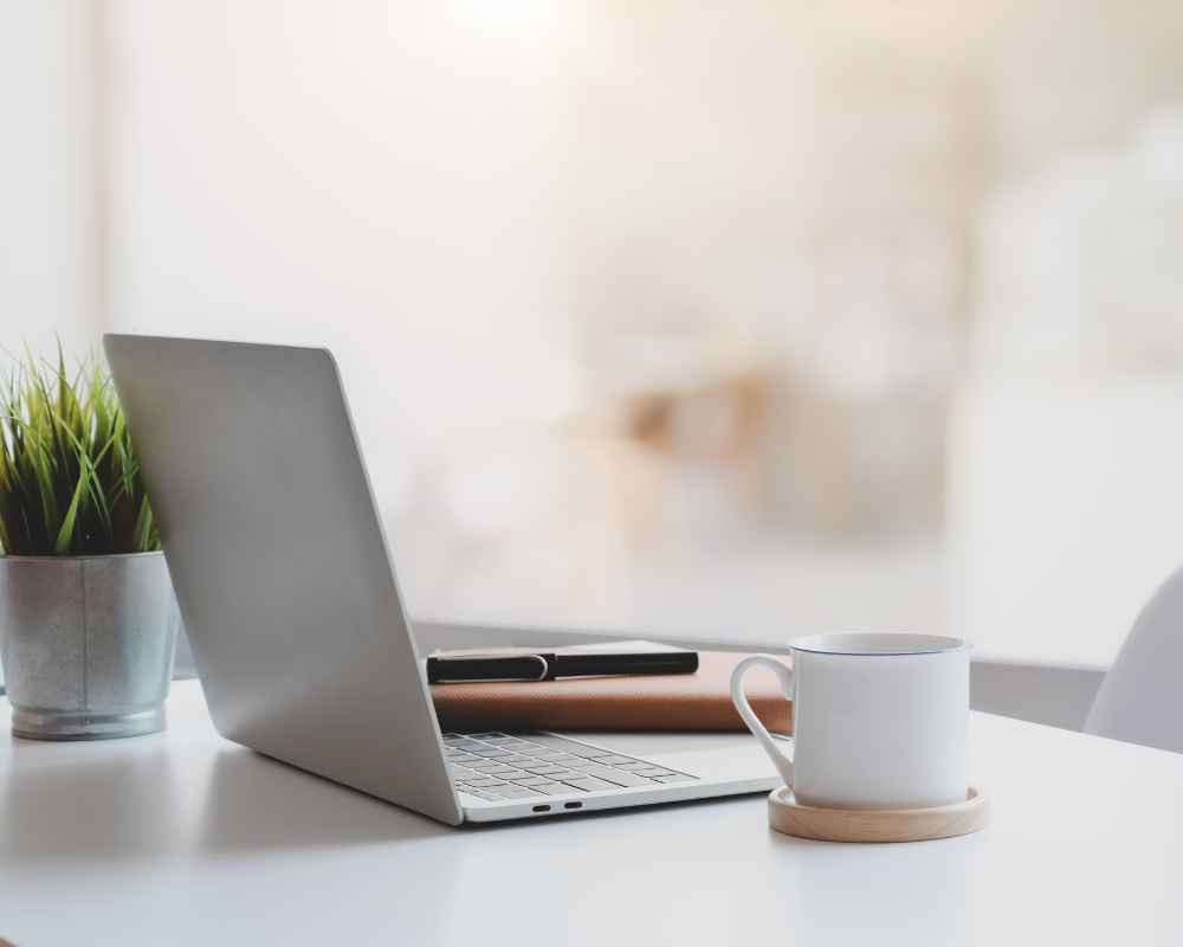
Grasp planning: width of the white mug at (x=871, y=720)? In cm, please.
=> About 7.2 cm.
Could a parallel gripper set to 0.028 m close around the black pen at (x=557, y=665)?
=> Yes.
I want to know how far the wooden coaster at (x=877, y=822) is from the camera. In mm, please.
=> About 807 mm.
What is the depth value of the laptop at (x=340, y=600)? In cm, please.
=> About 84.0 cm.
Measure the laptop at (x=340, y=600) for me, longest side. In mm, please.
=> About 300 mm.
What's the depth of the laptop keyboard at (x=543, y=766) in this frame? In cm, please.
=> About 92.1 cm.
